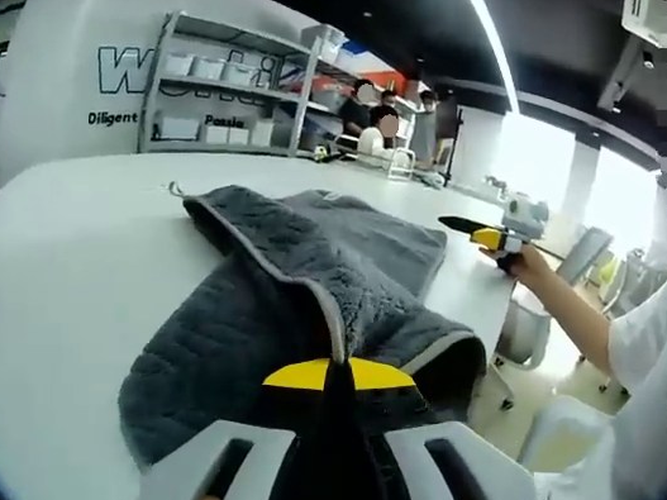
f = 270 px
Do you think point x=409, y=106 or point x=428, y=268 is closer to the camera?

Point x=428, y=268 is closest.

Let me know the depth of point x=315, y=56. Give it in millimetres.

Maybe 2250 millimeters.

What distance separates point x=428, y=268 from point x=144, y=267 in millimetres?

It's about 331 millimeters.

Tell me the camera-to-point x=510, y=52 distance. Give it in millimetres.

Close to 2488 millimeters.

